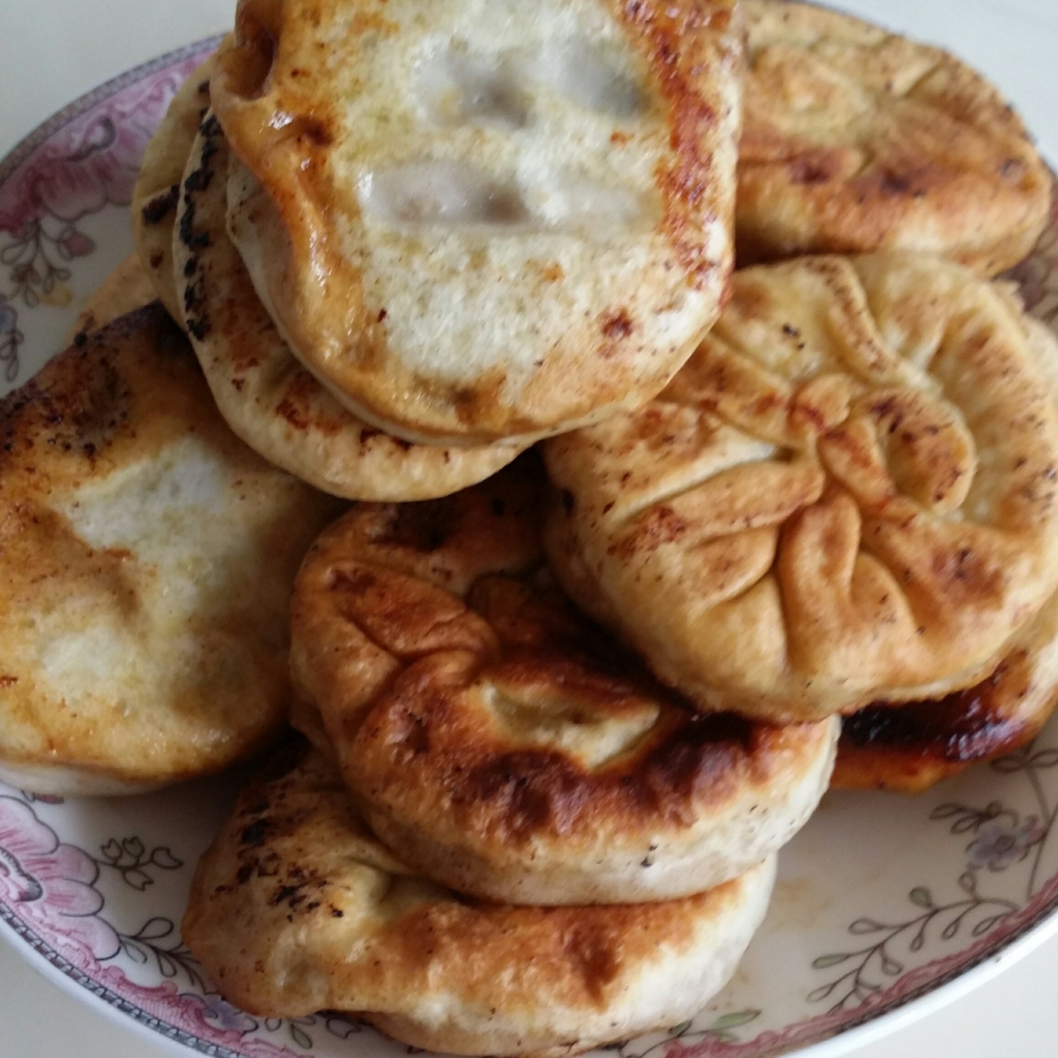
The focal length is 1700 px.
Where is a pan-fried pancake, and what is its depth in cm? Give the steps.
Pixel: (524, 716)
Edge pixels: (300, 572), (748, 865)
Size in the image = √((748 − 300)² + (865 − 572)²) = 535 px
Real size ≈ 8.8 cm
Distance from the camera = focal length × real size / size in the image = 1700 × 8.8 / 535 = 28.0 cm
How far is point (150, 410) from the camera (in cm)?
31.9
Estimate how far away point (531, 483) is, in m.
0.319
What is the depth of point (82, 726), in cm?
29.9
